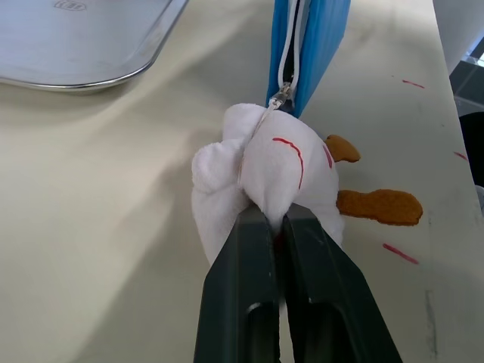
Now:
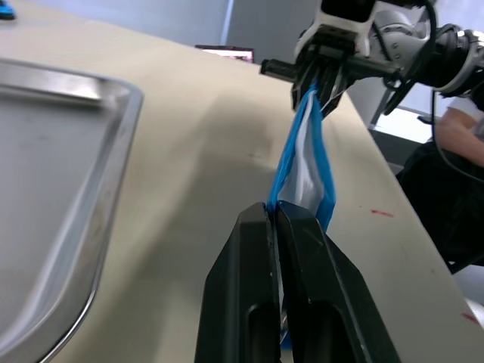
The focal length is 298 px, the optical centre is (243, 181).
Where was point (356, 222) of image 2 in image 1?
[382, 80]
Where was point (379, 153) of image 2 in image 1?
[439, 41]
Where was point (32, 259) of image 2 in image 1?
[113, 52]
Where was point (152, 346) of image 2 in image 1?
[185, 106]
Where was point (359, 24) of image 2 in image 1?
out of view
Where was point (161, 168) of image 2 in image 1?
[214, 20]
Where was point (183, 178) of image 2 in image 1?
[231, 29]
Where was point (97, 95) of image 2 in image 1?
out of view
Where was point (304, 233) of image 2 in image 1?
on the gripper
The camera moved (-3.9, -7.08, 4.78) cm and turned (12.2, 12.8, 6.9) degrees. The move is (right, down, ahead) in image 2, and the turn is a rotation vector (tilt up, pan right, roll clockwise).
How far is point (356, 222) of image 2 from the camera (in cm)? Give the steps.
Match in image 1: (382, 80)
Lens distortion: small
Without the rotation = (382, 80) rotated by (-12.2, -12.8, -6.9) degrees = (295, 141)
Parallax in y = 141 − 222 = -81 px
Pixels from centre = 141 − 181 = -40 px
Depth = (focal length × move down − pixels from centre × move ahead) ÷ parallax = (298 × (-7.08) − (-40) × 4.78) ÷ (-81) = (-2109.84 − (-191.2)) ÷ (-81) = -1918.64 ÷ (-81) = 23.7 cm
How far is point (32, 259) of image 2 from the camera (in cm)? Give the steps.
Match in image 1: (113, 52)
Lens distortion: too large to triangulate
Estimated depth ≈ 14.2 cm
